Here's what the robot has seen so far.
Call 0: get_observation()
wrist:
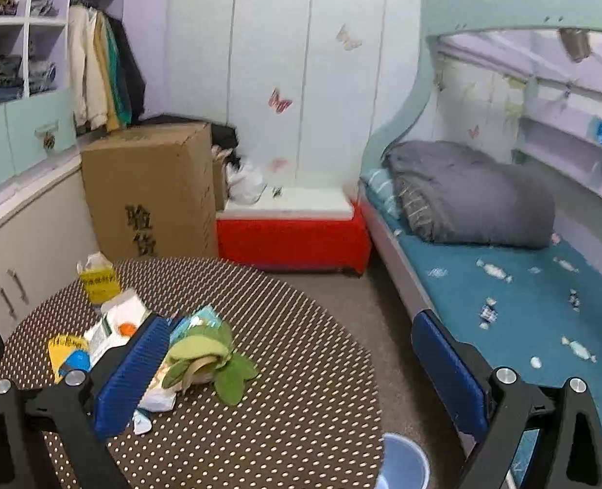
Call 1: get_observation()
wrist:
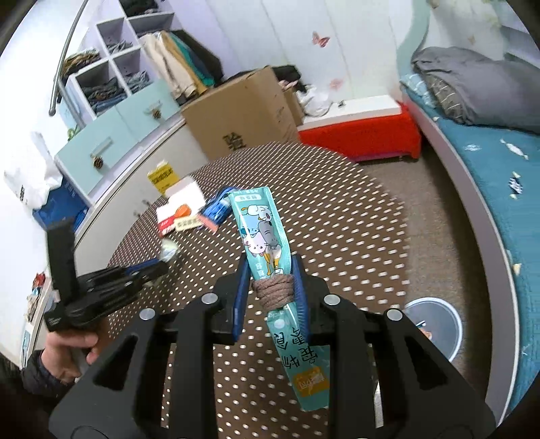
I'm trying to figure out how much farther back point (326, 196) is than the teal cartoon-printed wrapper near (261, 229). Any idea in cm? 13.4 cm
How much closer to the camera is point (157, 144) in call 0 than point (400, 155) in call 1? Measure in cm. 31.7 cm
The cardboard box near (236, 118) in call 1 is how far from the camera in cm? 90.9 cm
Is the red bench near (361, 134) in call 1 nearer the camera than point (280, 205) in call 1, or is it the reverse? point (280, 205) in call 1
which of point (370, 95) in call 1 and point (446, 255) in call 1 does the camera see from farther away point (370, 95) in call 1
